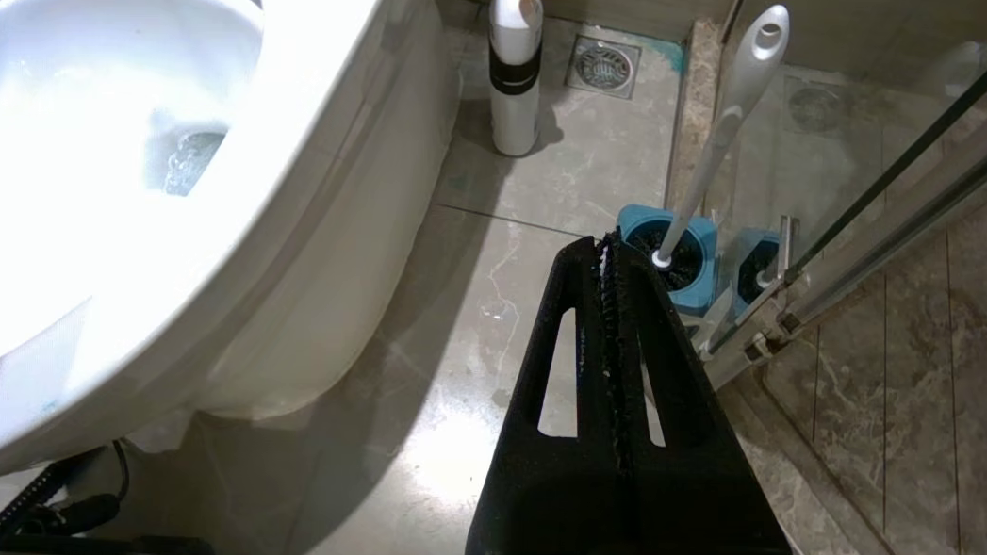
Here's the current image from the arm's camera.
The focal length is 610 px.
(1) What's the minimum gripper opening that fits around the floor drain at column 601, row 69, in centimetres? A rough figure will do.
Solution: 10 cm
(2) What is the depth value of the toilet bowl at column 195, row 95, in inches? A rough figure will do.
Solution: 22 in
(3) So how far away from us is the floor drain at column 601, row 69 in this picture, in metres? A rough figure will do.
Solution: 0.90 m
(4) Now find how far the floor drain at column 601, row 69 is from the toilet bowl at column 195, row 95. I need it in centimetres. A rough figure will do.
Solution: 56 cm
